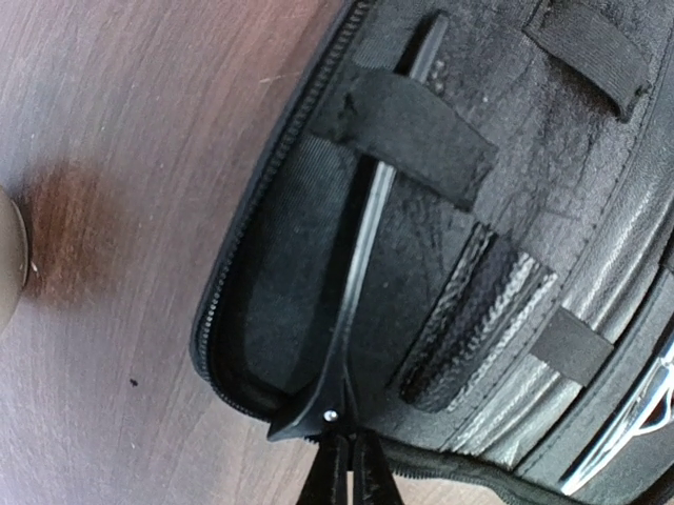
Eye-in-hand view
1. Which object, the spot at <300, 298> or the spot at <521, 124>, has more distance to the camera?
the spot at <300, 298>
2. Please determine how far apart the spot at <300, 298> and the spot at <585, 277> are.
88 mm
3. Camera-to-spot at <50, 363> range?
158 mm
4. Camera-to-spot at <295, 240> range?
104 mm
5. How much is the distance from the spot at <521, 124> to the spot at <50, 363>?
259 mm
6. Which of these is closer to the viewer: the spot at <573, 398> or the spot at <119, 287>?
the spot at <573, 398>
